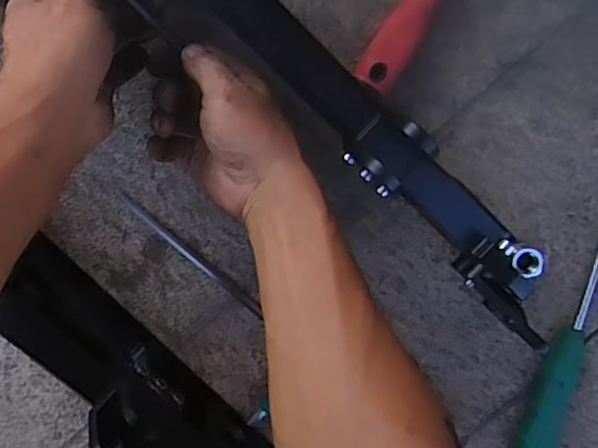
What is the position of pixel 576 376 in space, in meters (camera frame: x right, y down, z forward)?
(0.213, 0.116, 0.455)

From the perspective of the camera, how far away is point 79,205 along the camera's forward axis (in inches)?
17.55

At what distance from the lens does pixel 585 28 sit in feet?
1.401

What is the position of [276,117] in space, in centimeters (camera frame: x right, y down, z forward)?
(-1.4, -6.5, 35.6)

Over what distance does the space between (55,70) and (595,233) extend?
0.390 meters

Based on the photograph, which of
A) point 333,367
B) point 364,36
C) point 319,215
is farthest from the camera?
point 364,36

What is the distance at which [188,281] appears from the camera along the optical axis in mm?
456

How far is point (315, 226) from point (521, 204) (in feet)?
0.632

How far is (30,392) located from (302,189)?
0.284m

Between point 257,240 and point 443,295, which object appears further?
point 443,295

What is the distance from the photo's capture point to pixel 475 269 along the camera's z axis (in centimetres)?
37.4

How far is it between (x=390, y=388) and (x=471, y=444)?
0.722 ft

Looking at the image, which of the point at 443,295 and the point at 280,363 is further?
the point at 443,295

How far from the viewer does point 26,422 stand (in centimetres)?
46.8

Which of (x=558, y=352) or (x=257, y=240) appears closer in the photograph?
(x=257, y=240)

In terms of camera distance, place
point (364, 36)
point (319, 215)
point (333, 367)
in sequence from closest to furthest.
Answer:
point (333, 367), point (319, 215), point (364, 36)

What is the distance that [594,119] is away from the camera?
1.433 feet

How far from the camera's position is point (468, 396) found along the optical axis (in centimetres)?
47.1

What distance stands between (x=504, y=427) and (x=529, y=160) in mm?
211

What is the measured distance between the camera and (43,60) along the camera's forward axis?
0.967ft

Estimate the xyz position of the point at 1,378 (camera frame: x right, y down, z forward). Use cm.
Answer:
(-22.9, 11.8, 46.3)

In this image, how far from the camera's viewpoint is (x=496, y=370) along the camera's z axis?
46.6 centimetres

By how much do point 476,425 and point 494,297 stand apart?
0.156m
